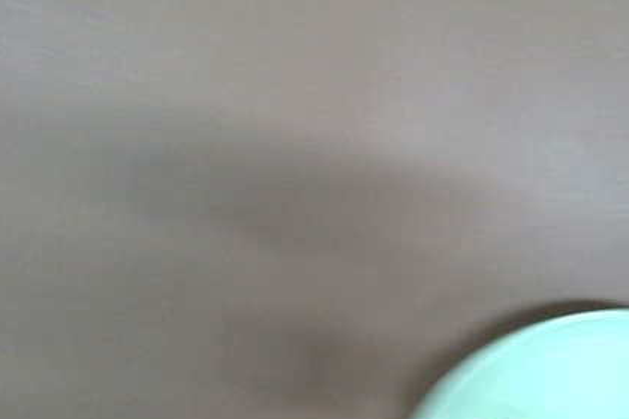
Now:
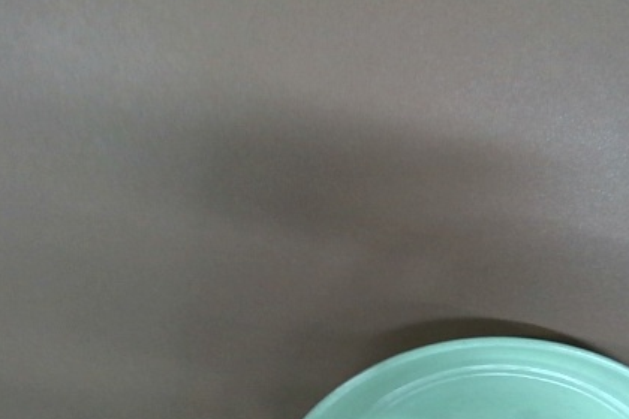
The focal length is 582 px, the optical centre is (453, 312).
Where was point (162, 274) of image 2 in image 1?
[308, 257]
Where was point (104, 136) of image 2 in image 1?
[266, 134]
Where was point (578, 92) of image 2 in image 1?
out of view
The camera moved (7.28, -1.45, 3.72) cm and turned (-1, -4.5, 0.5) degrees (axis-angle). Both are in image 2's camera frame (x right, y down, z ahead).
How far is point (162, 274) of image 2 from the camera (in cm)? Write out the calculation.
In image 1: (308, 257)
Lens distortion: small
Without the rotation = (308, 257) rotated by (1, 4.5, -0.5) degrees = (355, 249)
Parallax in x = 355 - 162 = 193 px
Pixels from centre = 355 - 453 = -98 px
Depth = (focal length · move right - pixels from centre · move ahead) / parallax = (582 · 7.28 - (-98) · 3.72) / 193 = (4236.96 - (-364.56)) / 193 = 4601.52 / 193 = 23.8 cm
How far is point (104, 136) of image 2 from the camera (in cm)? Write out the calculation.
In image 1: (266, 134)
Lens distortion: small
Without the rotation = (266, 134) rotated by (1, 4.5, -0.5) degrees = (313, 128)
Parallax in x = 313 - 104 = 209 px
Pixels from centre = 313 - 453 = -140 px
Depth = (focal length · move right - pixels from centre · move ahead) / parallax = (582 · 7.28 - (-140) · 3.72) / 209 = (4236.96 - (-520.8)) / 209 = 4757.76 / 209 = 22.8 cm
